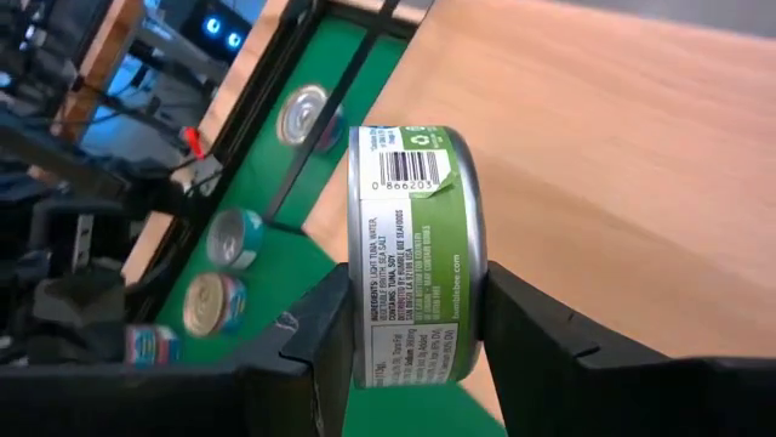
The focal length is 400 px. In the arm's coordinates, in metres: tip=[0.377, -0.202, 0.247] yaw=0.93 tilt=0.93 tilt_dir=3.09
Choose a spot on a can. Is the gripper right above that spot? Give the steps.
Can: pixel (412, 248)
Going straight down, the gripper lands at: (424, 283)
Error right in the image: about 0.008 m, after correcting for the viewing angle (in raw pixels, the point is left of the landing spot)
Error up in the image: about 0.005 m
Image right, in the arm's axes = (cos(yaw), sin(yaw)) = (cos(0.93), sin(0.93)) = (0.598, 0.802)
Image up, in the arm's axes = (-sin(yaw), cos(yaw)) = (-0.802, 0.598)
Move = error right * image right + error up * image up = 0.008 * (0.598, 0.802) + 0.005 * (-0.802, 0.598) = (0.001, 0.009) m
Target = tip + move = (0.377, -0.202) + (0.001, 0.009) = (0.378, -0.193) m
Distance to move = sqrt(0.001^2 + 0.009^2) = 0.009 m
Lined up (within 0.02 m)? 0.009 < 0.02, so yes
